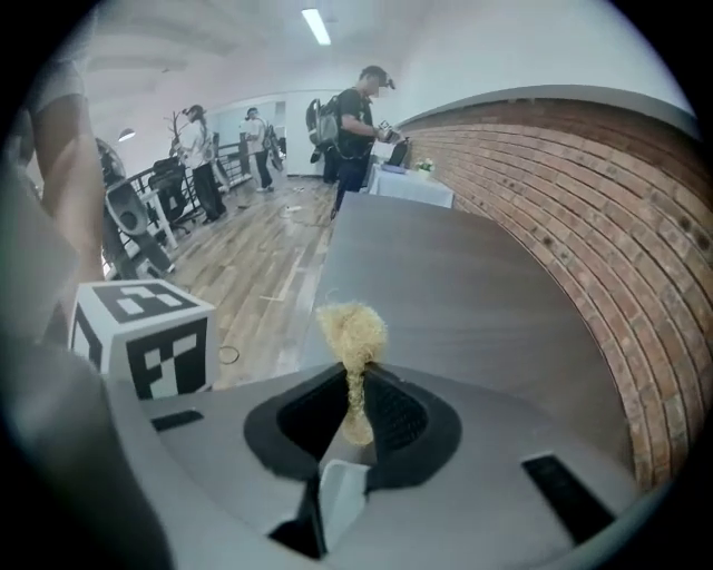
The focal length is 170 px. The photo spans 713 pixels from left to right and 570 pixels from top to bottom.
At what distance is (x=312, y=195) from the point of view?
2.730m

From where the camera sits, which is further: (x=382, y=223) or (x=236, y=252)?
(x=236, y=252)

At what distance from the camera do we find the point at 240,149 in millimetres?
2628

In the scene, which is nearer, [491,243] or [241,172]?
[491,243]

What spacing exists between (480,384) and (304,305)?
1104 mm

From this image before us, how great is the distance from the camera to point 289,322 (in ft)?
3.400

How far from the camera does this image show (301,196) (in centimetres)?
267.6

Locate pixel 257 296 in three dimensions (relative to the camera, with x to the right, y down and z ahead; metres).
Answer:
(-0.722, 0.113, 1.145)

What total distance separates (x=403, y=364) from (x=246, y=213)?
275.5cm

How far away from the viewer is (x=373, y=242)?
403 millimetres

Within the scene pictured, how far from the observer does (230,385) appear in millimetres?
701

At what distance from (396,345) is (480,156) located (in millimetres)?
1288

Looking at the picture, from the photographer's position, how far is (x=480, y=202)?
827 millimetres

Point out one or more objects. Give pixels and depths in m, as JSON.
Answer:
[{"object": "straw-coloured fibre scrubber", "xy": [352, 331], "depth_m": 0.109}]

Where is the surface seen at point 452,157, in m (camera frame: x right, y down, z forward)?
(0.803, -1.022, 1.084)

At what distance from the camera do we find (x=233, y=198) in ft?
8.240

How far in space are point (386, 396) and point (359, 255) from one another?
0.992 ft

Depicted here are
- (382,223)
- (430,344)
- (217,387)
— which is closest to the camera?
(430,344)
